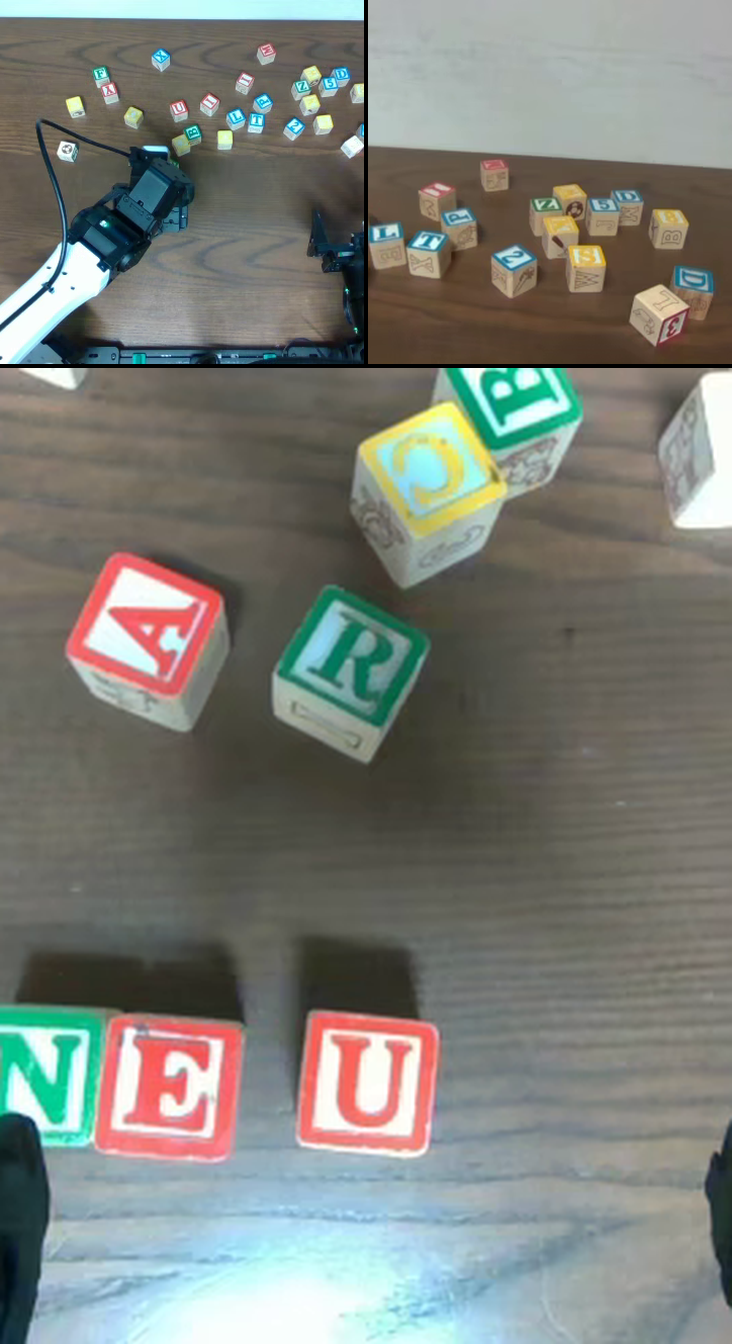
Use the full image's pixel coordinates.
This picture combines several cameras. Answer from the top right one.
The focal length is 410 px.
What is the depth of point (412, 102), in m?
0.591
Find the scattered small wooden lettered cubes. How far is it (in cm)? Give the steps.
Location: (585, 266)
Endpoints: (586, 245), (586, 292)
Size in pixels = 292 - 245 = 47 px
Physical size ≈ 4.2 cm
Depth = focal length * physical size / size in pixels = 410 * 4.2 / 47 = 36.6 cm
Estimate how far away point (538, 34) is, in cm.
53.2
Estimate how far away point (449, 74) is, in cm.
56.7
